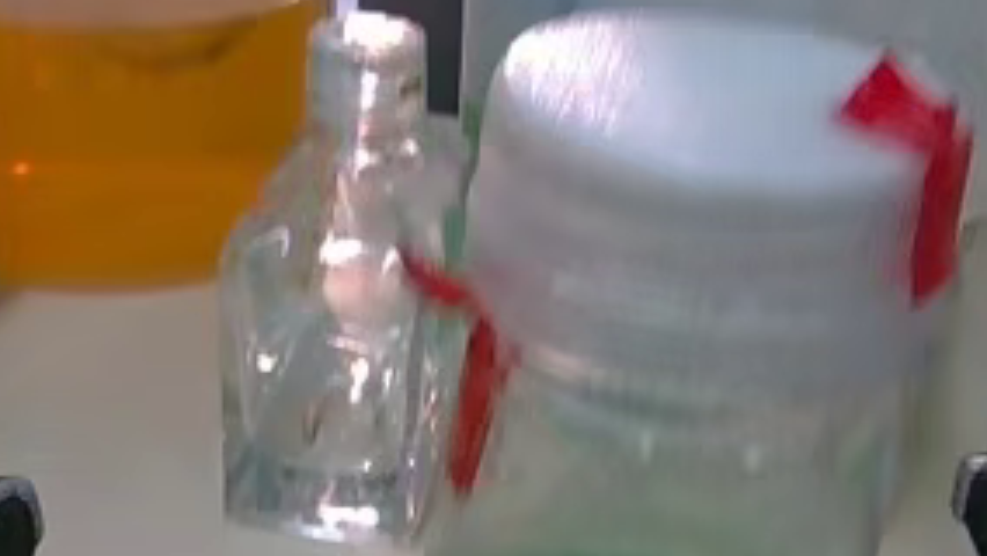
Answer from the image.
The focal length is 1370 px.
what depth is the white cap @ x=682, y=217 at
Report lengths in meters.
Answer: Somewhere near 0.095 m.
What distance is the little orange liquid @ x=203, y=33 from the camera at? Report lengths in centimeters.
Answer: Estimated at 44.3 cm.
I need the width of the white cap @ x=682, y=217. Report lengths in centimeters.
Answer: 3.3 cm wide.
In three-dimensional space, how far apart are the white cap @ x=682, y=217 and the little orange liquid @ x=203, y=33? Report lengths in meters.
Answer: Looks like 0.371 m.
